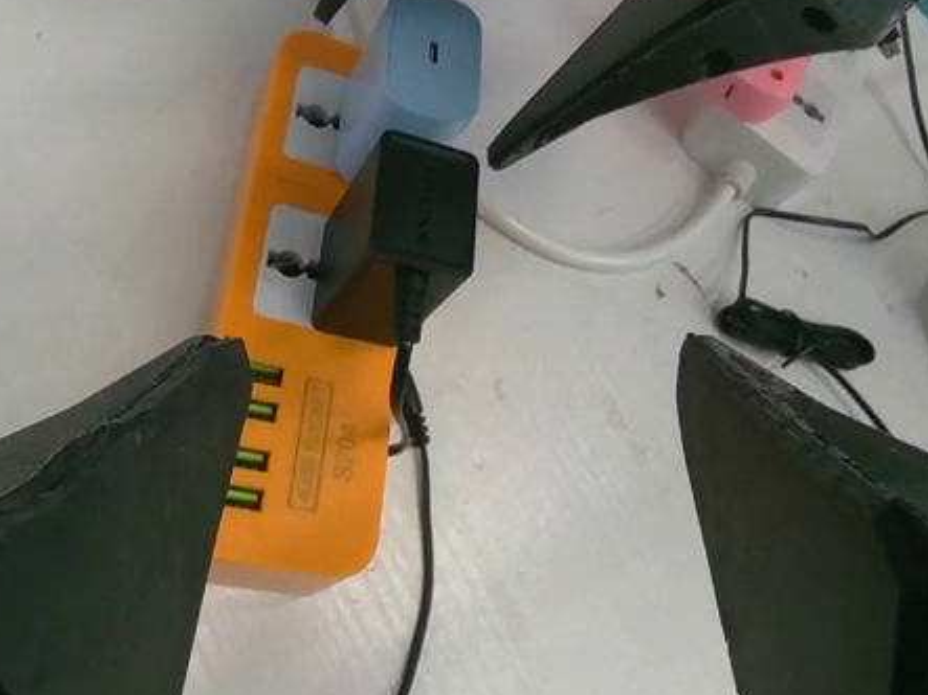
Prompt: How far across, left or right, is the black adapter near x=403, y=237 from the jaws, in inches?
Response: left by 0.5 in

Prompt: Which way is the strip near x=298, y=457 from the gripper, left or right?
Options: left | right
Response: left

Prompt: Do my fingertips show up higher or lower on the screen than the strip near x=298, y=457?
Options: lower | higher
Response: higher

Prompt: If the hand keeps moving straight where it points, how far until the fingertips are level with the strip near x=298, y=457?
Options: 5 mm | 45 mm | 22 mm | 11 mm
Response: 22 mm

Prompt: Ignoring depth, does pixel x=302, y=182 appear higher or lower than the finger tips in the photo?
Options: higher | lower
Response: higher

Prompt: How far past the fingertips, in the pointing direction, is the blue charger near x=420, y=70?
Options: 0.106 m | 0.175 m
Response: 0.106 m

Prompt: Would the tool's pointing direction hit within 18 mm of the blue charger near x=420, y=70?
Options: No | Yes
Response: No

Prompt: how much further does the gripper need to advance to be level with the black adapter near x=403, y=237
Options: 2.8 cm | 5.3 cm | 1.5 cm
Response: 5.3 cm

